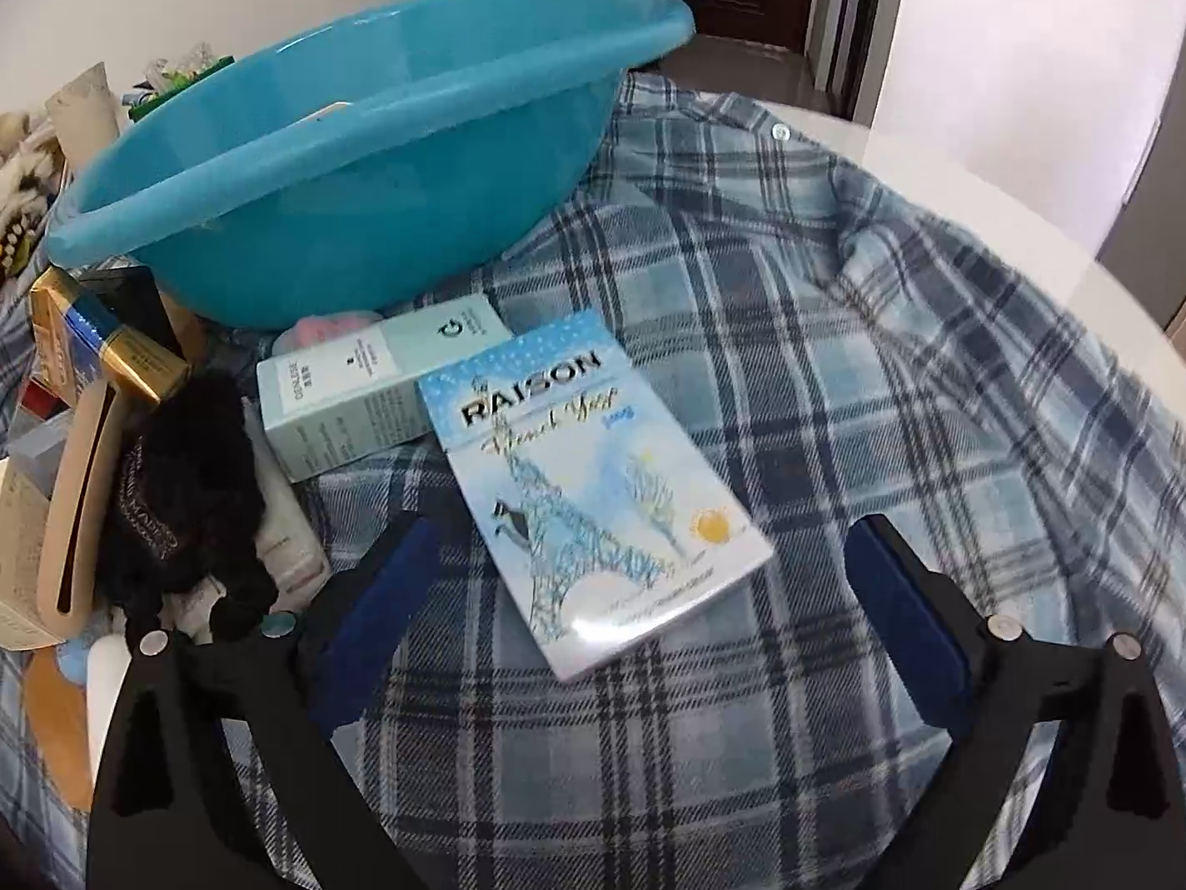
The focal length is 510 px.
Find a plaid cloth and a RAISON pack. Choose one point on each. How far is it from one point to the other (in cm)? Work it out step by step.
Plaid cloth: pixel (890, 314), depth ≈ 19.3 cm
RAISON pack: pixel (590, 474), depth ≈ 11.6 cm
Gap across the image ≈ 12.6 cm
Depth gap = 19.3 − 11.6 = 7.7 cm
Straight-line distance = √(gap across the image² + depth gap²) = √(12.6² + 7.7²) = 14.8 cm
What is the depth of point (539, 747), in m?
0.098
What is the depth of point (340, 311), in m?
0.166
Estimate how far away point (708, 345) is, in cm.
16.5
